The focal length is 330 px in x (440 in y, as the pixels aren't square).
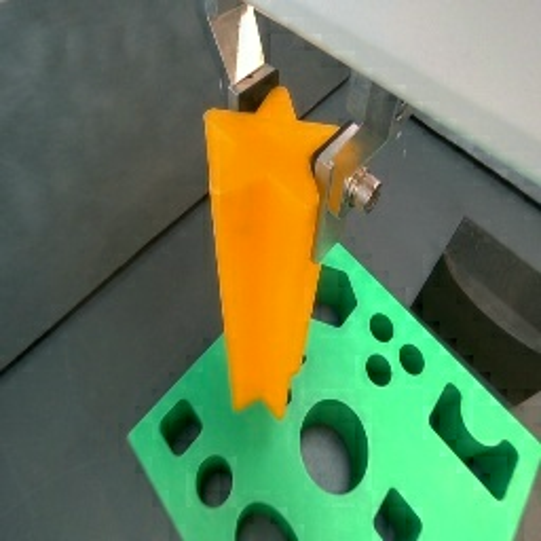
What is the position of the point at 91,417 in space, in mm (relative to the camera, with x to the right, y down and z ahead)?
(-156, 98, 298)

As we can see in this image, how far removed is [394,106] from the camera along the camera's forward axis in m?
0.101

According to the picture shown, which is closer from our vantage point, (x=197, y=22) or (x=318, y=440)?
(x=318, y=440)

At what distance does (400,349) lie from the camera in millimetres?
292

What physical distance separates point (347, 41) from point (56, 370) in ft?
1.127

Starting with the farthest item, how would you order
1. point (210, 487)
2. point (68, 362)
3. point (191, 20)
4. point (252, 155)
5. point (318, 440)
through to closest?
point (191, 20), point (68, 362), point (318, 440), point (210, 487), point (252, 155)

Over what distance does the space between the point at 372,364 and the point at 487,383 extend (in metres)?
0.136

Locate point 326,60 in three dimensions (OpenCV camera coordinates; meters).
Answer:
(0.098, -0.252, 0.520)

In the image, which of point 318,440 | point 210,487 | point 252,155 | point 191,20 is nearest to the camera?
point 252,155

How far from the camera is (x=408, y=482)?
241 millimetres

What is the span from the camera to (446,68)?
6.4 centimetres

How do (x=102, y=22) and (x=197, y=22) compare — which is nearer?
(x=102, y=22)

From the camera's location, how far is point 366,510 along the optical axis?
0.232m

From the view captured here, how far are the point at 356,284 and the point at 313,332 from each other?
2.33 inches

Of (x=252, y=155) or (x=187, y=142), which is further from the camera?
(x=187, y=142)

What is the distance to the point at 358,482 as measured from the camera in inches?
9.69

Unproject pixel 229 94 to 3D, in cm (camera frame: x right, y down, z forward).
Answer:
(-1.4, -5.3, 13.1)

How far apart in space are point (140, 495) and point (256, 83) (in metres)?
0.260

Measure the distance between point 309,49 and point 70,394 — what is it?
1.507 feet

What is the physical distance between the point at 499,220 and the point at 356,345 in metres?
0.287

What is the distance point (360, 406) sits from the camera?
0.264 metres

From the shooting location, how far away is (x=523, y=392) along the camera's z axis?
0.307 meters

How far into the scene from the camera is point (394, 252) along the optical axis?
1.303ft
